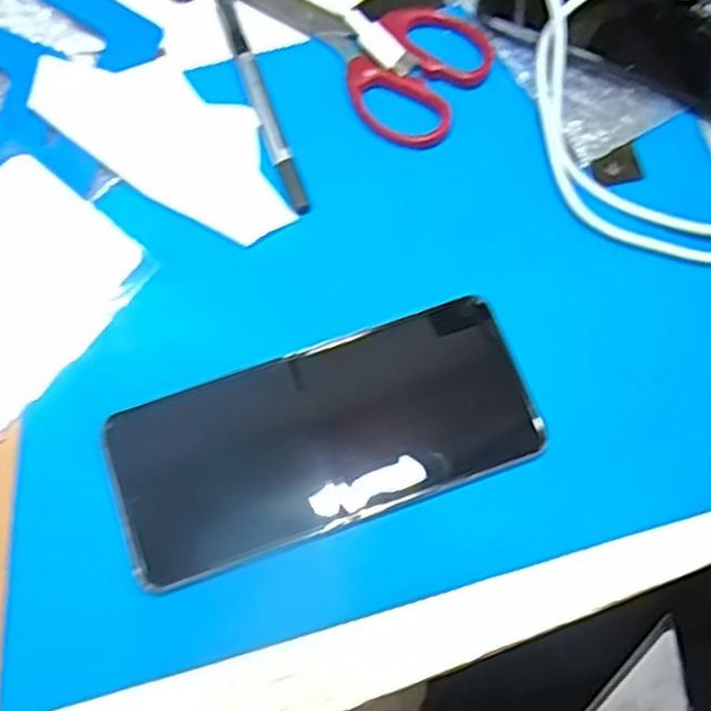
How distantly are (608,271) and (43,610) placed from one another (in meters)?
0.264

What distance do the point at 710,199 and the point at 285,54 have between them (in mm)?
202

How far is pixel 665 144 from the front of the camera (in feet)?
1.171

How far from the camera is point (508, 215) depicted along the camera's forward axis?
340 millimetres

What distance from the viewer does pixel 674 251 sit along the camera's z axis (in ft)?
1.098

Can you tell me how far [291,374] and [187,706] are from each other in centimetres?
14.6

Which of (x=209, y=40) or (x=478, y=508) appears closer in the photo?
(x=478, y=508)

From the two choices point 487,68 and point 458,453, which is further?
point 487,68

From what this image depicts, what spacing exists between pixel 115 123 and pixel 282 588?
0.210 metres

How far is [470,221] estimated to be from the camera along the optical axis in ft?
1.120

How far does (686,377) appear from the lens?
330mm

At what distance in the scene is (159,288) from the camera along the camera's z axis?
33.0cm

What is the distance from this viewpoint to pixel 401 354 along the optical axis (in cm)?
32.5

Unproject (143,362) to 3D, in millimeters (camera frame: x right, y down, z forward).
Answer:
(-87, 3, 323)

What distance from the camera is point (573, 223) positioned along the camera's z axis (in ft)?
1.108

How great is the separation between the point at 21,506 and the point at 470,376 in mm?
182

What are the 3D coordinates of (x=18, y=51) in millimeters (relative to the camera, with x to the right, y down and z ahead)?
(-144, -130, 339)

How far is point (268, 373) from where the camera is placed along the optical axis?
0.320 m

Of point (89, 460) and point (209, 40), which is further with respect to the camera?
point (209, 40)

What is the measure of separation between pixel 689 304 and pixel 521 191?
3.34 inches

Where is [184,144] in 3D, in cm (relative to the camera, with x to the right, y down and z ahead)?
(-7.4, -9.2, 34.7)
